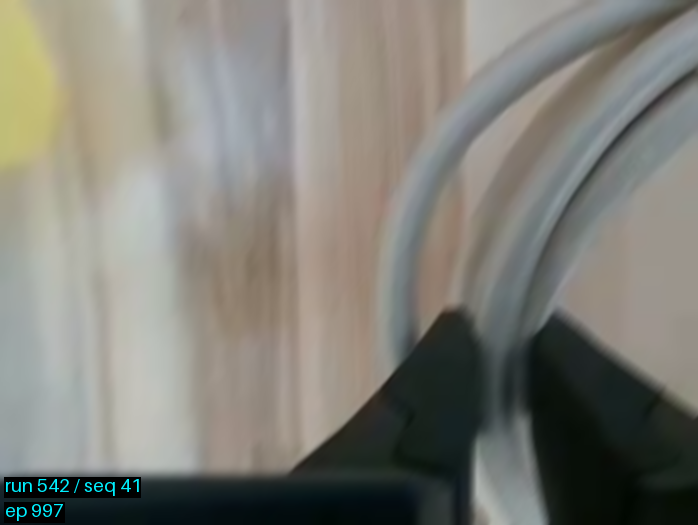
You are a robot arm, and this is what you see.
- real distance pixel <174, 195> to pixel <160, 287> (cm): 2.5
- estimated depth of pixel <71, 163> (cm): 17.9
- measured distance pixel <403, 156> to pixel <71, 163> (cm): 8.6
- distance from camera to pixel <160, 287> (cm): 18.4
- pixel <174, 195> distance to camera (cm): 17.9
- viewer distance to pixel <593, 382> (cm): 7.5
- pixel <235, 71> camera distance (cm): 17.3
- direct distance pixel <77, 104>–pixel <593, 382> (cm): 15.1
